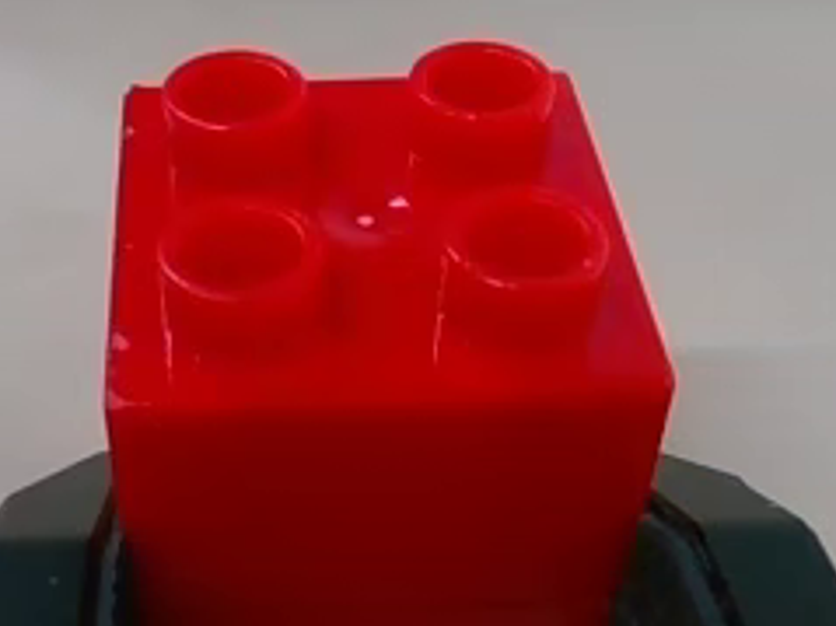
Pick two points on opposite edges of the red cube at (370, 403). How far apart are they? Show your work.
Physical size ≈ 3.0 cm
Edge pixels: (106, 412), (669, 393)
Size in pixels = √((669 - 106)² + (412 - 393)²) = 563 px
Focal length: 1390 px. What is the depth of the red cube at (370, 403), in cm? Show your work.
Depth = focal length · physical size / size in pixels = 1390 · 3.0 / 563 = 7.4 cm
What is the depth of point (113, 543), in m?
0.080
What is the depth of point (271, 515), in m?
0.078
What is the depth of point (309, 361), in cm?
7.5
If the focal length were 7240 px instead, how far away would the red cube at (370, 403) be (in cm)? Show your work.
Depth = focal length · physical size / size in pixels = 7240 · 3.0 / 563 = 38.6 cm
